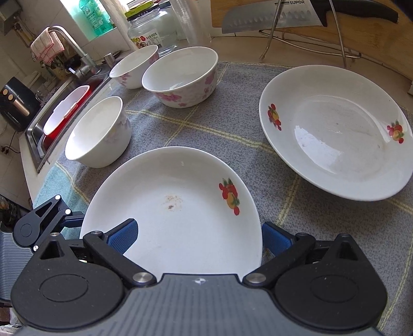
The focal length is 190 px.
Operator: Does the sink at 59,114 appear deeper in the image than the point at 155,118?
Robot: Yes.
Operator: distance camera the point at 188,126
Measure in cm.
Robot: The point at 188,126 lies at roughly 23.2 cm from the camera.
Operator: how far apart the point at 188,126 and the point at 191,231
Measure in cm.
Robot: As the crow flies, the point at 188,126 to the point at 191,231 is 13.0 cm.
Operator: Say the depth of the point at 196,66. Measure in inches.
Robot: The range from the camera to the point at 196,66 is 9.6 in.
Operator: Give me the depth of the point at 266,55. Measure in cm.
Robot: The distance between the lens and the point at 266,55 is 26.2 cm.
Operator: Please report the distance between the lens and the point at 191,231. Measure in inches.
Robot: Seen from the camera, the point at 191,231 lies at a depth of 6.4 in.
